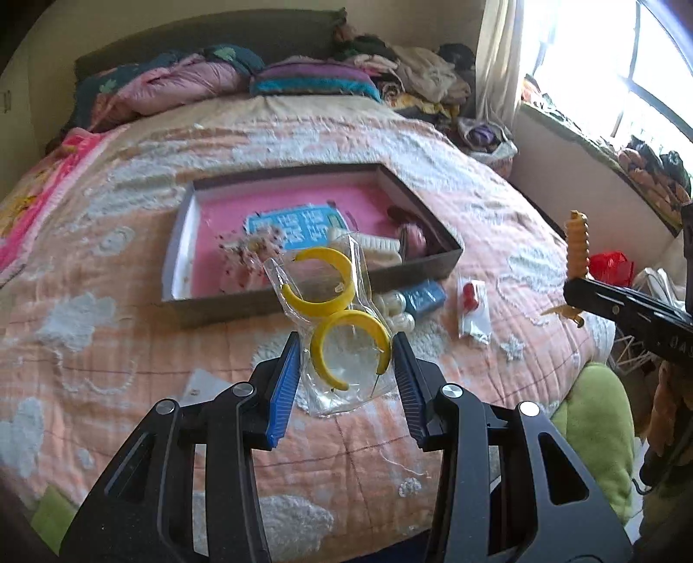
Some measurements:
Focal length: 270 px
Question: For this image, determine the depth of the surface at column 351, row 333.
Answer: Roughly 120 millimetres

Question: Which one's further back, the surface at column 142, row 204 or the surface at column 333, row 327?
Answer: The surface at column 142, row 204

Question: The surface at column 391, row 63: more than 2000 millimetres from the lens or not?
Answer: No

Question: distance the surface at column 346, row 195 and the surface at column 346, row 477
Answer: Roughly 355 millimetres

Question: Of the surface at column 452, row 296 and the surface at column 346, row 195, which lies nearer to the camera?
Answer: The surface at column 452, row 296

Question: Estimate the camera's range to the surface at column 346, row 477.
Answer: Roughly 156 millimetres

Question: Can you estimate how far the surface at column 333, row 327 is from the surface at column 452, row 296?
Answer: Roughly 211 millimetres

